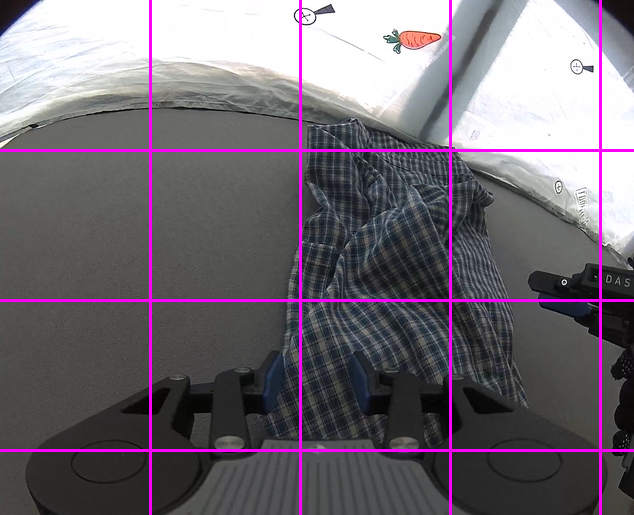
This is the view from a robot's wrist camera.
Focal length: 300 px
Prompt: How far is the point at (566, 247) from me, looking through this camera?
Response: 41.7 cm

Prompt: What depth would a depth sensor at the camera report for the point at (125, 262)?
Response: 20.2 cm

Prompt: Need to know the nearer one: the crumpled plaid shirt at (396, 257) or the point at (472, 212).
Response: The crumpled plaid shirt at (396, 257)

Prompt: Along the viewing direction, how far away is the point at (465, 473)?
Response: 4.7 cm

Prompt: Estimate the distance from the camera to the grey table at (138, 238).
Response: 21.6 cm

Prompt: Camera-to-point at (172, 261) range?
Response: 21.4 cm

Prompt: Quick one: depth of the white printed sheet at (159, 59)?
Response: 28.3 cm

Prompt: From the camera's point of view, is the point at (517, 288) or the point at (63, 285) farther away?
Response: The point at (517, 288)

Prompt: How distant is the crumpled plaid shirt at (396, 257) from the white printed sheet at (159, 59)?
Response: 42.6 cm

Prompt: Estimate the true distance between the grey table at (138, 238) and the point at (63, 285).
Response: 7.9 cm

